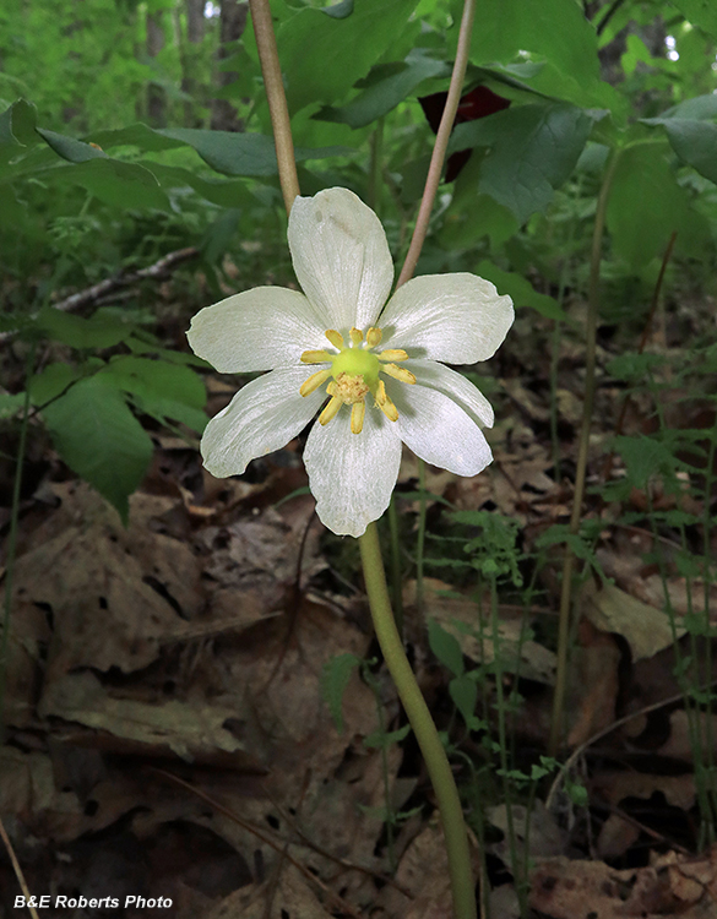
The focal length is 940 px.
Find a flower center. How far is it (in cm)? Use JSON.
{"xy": [356, 375], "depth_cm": 13.9}
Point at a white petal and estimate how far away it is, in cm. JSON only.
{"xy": [341, 257], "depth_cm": 13.8}
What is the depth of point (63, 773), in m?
0.198
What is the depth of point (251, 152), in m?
0.163
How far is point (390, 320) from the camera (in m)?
0.142
